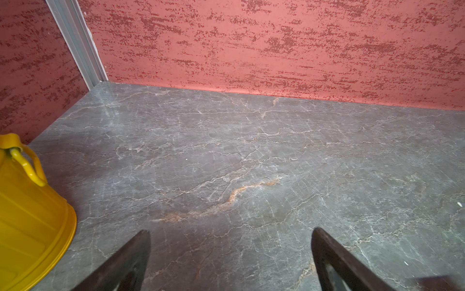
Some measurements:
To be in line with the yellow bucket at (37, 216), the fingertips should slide 16 centimeters left.
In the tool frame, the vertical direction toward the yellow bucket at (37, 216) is down.
